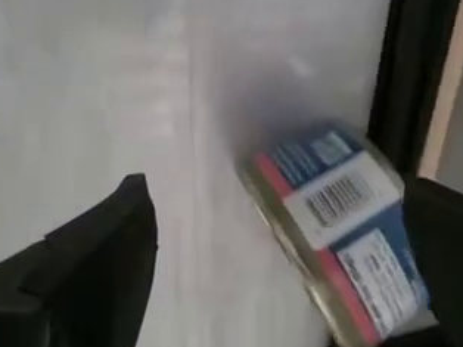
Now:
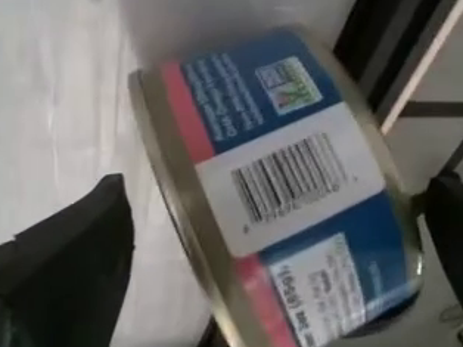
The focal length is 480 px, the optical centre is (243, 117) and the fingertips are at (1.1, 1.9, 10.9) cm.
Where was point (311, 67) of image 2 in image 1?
[345, 140]
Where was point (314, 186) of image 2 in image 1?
[356, 202]
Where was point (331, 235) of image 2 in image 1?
[371, 230]
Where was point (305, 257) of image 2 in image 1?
[358, 246]
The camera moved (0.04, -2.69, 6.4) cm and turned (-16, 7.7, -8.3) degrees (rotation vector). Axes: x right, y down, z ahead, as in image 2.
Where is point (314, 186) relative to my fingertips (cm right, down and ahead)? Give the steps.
Same point in image 1: (356, 202)
Lens distortion: small
Without the rotation = (356, 202) rotated by (16, -7.7, 8.3) degrees = (285, 77)
Disparity in y = 77 - 186 = -109 px
Pixels from centre = 77 - 117 = -40 px
Depth = (focal length * move down - pixels from centre * move ahead) / disparity = (480 * (-2.69) - (-40) * 6.4) / (-109) = (-1291.2 - (-256)) / (-109) = -1035.2 / (-109) = 9.5 cm
Right of the camera = (x - centre x) * depth / focal length = (314 - 243) * 9.5 / 480 = 1.4 cm
Down from the camera = (y - centre y) * depth / focal length = (186 - 117) * 9.5 / 480 = 1.4 cm
From the fingertips = (right, down, depth) - fingertips = (1.4, 1.4, 9.5) - (1.1, 1.9, 10.9) = (0.3, -0.5, -1.4) cm
Would the fingertips close on that exact spot? yes
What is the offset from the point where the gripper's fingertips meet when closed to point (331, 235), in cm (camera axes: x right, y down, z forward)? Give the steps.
Same point in image 1: (371, 230)
Lens distortion: small
Without the rotation = (371, 230) rotated by (16, -7.7, 8.3) degrees = (294, 105)
Disparity in y = 105 - 235 = -130 px
Pixels from centre = 105 - 117 = -12 px
Depth = (focal length * move down - pixels from centre * move ahead) / disparity = (480 * (-2.69) - (-12) * 6.4) / (-130) = (-1291.2 - (-76.8)) / (-130) = -1214.4 / (-130) = 9.3 cm
Right of the camera = (x - centre x) * depth / focal length = (331 - 243) * 9.3 / 480 = 1.7 cm
Down from the camera = (y - centre y) * depth / focal length = (235 - 117) * 9.3 / 480 = 2.3 cm
From the fingertips = (right, down, depth) - fingertips = (1.7, 2.3, 9.3) - (1.1, 1.9, 10.9) = (0.6, 0.4, -1.6) cm
Would the fingertips close on that exact spot? yes
